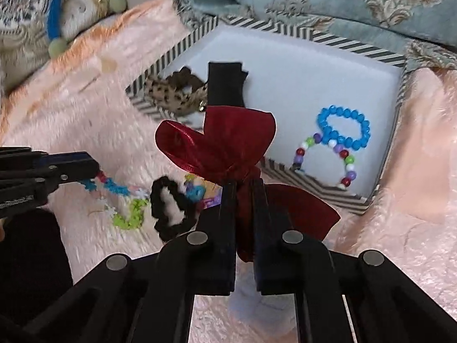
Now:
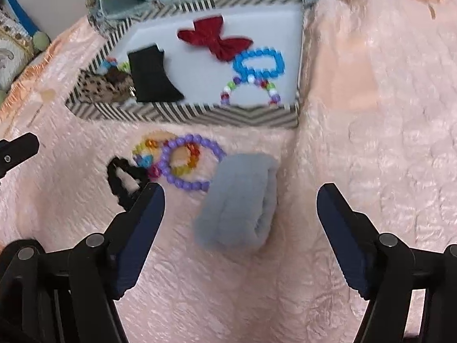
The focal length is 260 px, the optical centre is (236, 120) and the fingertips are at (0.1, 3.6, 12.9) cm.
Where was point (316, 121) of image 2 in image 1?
[382, 218]
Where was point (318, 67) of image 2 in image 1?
[403, 154]
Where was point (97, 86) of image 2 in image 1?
[164, 94]
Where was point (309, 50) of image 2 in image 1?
[397, 129]
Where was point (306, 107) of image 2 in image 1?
[378, 199]
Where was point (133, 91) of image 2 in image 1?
[204, 106]
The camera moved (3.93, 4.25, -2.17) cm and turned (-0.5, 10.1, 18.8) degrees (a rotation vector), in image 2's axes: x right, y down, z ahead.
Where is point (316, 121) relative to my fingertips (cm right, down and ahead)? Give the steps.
In image 1: (382, 218)
Lens distortion: too large to triangulate
Depth by eye ≈ 23.0 cm
Right of the camera ≈ 7.3 cm
Down from the camera ≈ 0.0 cm
Offset = (right, down, depth) − fingertips = (7.3, 0.0, 23.0) − (0.1, 3.6, 12.9) = (7.2, -3.6, 10.1) cm
Between the fingers? no
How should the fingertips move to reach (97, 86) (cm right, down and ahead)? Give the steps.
In image 1: (164, 94)
Lens distortion: too large to triangulate
Depth by eye ≈ 30.4 cm
Right of the camera ≈ -18.4 cm
Down from the camera ≈ -4.5 cm
Offset = (right, down, depth) − fingertips = (-18.4, -4.5, 30.4) − (0.1, 3.6, 12.9) = (-18.5, -8.1, 17.5) cm
Between the fingers? no
